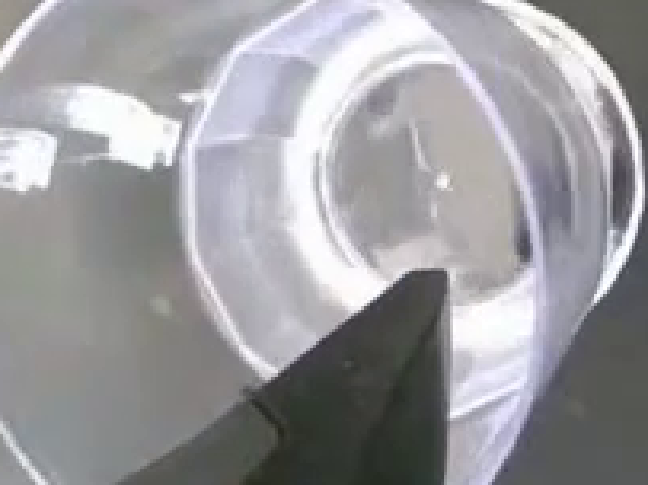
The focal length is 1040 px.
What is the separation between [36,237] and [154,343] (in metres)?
0.024

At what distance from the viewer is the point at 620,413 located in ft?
0.619

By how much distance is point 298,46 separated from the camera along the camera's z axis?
164 mm

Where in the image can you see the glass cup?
(311,218)

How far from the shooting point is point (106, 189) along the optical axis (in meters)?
0.153

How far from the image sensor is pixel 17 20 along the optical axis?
0.770 feet

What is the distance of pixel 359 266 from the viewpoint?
18.4 cm

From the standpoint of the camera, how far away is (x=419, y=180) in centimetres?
18.1

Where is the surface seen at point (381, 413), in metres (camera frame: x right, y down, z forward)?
(0.004, 0.012, 0.073)

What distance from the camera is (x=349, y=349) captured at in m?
0.085

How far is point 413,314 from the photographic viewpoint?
9.1 centimetres

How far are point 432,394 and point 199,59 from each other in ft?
0.258

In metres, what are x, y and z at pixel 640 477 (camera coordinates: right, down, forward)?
(0.059, 0.043, 0.190)
